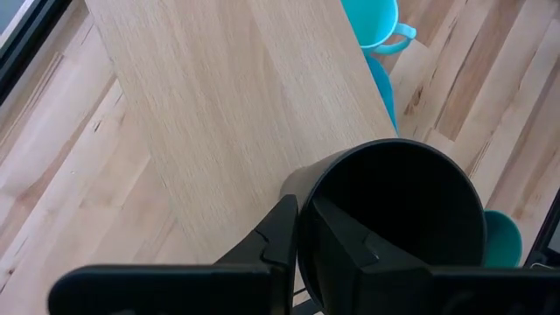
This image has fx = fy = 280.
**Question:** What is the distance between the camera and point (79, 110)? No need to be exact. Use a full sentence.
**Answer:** From the look of it, point (79, 110) is 35 centimeters from the camera.

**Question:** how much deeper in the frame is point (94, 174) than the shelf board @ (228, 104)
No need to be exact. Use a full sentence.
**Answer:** From the camera, point (94, 174) is more distant than the shelf board @ (228, 104) by 12 centimeters.

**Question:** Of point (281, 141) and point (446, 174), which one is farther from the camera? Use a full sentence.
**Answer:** Comparing point (446, 174) with point (281, 141), the object at greater depth is point (281, 141).

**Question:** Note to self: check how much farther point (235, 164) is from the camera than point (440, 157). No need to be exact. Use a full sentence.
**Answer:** From the camera, point (235, 164) is more distant than point (440, 157) by 11 centimeters.

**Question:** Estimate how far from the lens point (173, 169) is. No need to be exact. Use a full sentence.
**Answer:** Point (173, 169) has a depth from the camera of 22 centimeters.

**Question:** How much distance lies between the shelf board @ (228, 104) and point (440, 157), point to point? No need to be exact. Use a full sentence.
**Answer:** Between the shelf board @ (228, 104) and point (440, 157), the distance is 16 centimeters.

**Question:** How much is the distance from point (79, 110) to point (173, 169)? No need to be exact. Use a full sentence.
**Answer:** A straight line from point (79, 110) to point (173, 169) would be 22 centimeters long.

